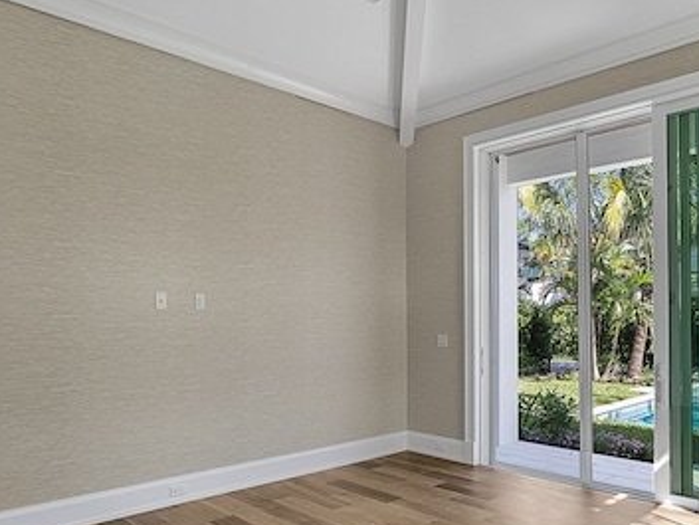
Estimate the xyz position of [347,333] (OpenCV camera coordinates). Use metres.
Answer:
(-0.01, 0.67, 5.19)

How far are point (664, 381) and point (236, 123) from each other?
3707mm

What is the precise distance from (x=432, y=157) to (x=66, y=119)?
320 cm

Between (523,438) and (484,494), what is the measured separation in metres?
1.28

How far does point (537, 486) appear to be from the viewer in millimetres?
4229

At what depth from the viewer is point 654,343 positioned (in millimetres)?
3946

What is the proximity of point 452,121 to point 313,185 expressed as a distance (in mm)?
1504

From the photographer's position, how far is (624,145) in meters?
4.47

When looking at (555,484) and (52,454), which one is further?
(555,484)

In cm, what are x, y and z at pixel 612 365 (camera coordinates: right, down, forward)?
(218, 86, 453)

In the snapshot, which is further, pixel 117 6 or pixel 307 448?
pixel 307 448

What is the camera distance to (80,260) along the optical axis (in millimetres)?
3704

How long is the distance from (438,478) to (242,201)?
8.99 ft

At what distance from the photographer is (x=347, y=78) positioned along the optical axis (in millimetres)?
5120

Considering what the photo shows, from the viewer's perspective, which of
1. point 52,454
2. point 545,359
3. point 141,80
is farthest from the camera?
point 545,359

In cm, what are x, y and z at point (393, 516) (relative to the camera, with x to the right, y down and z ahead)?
(29, 169, 363)

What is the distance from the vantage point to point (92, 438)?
3.64 m

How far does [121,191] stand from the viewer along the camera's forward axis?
3921 millimetres

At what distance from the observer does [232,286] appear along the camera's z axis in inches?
175

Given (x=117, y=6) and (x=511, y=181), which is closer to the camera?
(x=117, y=6)

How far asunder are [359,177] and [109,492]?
3334mm

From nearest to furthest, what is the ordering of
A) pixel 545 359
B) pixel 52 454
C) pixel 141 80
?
1. pixel 52 454
2. pixel 141 80
3. pixel 545 359

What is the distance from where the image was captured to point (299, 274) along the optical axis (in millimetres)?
4883
